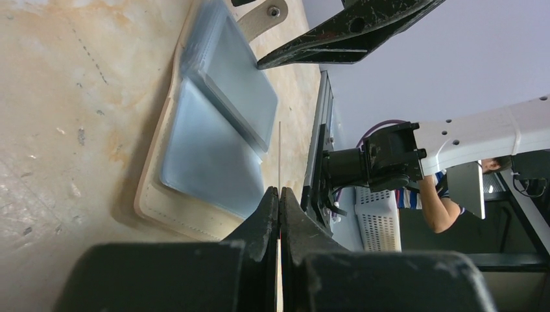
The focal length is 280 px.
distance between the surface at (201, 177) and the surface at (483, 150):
37 centimeters
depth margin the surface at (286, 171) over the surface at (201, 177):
17 centimeters
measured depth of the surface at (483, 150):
36 centimeters
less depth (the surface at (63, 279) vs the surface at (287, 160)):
the surface at (63, 279)
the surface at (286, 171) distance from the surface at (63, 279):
24 centimeters
